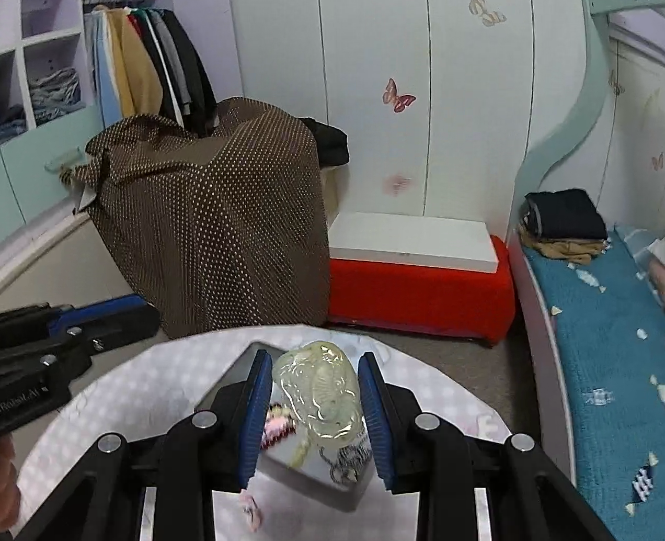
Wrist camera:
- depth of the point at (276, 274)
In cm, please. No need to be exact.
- 83 centimetres
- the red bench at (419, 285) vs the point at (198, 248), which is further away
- the red bench at (419, 285)
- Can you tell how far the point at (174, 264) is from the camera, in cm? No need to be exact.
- 74 centimetres
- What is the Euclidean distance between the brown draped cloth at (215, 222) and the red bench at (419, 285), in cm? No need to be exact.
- 73 centimetres
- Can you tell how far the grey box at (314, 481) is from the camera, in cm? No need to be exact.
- 18 centimetres
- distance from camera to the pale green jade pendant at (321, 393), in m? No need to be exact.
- 0.12 metres
